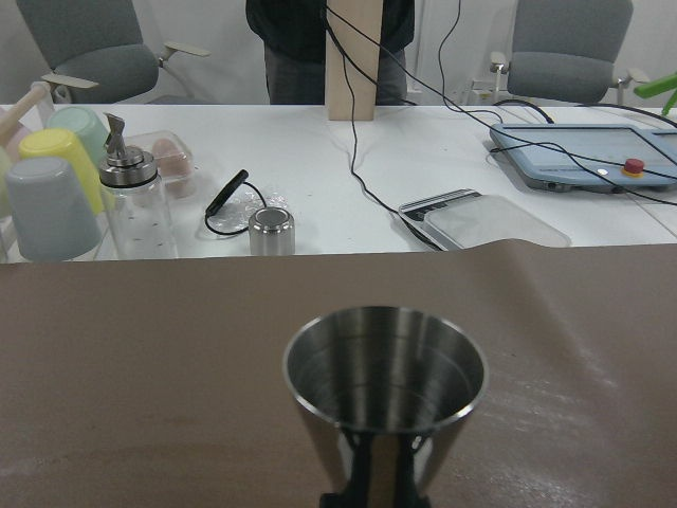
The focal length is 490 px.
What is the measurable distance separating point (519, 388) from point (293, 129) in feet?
2.412

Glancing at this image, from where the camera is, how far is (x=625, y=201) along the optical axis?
78.9cm

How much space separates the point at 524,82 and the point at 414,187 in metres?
1.573

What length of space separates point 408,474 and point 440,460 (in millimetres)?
12

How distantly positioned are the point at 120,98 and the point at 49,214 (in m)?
1.549

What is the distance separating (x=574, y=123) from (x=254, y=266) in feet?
2.908

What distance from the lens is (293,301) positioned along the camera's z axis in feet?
1.340

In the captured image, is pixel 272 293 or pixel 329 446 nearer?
pixel 329 446

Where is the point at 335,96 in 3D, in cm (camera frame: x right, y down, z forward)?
(-0.6, -31.8, 97.9)

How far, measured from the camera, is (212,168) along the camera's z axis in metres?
0.813

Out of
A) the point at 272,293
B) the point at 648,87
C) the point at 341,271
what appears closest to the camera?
the point at 272,293

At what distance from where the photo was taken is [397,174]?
0.833m

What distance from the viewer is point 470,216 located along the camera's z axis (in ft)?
2.156

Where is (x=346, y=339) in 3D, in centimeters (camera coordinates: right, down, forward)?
(0.2, 2.8, 16.6)

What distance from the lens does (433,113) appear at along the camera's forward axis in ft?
3.500

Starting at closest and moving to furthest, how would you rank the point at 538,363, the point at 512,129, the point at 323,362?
the point at 323,362, the point at 538,363, the point at 512,129

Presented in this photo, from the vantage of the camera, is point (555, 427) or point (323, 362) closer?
point (323, 362)

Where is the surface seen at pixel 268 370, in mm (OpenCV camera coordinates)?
(-50, 81, 349)

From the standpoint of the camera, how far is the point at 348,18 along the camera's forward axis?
89.5 centimetres

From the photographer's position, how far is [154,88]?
6.619 feet

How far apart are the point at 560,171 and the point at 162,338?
679 millimetres

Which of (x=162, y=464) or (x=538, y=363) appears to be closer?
(x=162, y=464)

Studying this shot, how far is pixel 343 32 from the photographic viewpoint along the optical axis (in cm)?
90.6
